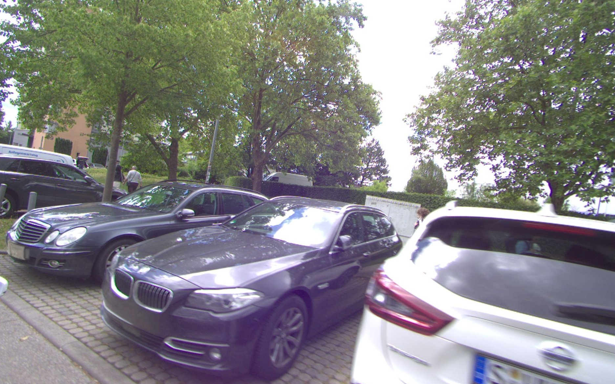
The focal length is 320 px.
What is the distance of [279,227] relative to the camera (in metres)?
5.04

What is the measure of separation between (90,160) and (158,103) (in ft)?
182

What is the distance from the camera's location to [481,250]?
1634mm

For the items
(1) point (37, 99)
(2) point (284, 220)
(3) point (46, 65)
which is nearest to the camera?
(2) point (284, 220)

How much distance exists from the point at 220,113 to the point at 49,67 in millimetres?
4035

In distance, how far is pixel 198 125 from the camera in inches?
1315

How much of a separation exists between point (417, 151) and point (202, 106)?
493 inches

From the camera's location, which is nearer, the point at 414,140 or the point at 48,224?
the point at 48,224

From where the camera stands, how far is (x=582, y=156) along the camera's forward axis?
9.67 m

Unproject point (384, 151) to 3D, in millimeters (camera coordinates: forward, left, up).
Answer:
(50893, -12149, 6091)

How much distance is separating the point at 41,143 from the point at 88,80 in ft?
187

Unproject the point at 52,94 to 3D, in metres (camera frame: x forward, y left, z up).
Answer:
(20.99, 16.30, 6.01)

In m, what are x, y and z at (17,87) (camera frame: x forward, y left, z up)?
(20.75, 18.28, 6.35)

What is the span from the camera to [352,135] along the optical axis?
53.4ft

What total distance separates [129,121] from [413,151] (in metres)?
13.2

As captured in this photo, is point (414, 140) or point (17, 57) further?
point (414, 140)

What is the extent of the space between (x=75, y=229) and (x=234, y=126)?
97.8 ft

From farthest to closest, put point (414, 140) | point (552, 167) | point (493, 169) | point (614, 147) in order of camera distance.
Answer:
point (414, 140)
point (493, 169)
point (552, 167)
point (614, 147)

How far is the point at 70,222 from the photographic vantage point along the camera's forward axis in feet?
13.6

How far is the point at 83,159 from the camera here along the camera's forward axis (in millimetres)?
44315

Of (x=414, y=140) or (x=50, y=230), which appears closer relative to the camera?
(x=50, y=230)

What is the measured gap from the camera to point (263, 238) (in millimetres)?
3544

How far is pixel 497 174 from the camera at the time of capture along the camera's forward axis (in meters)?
14.6
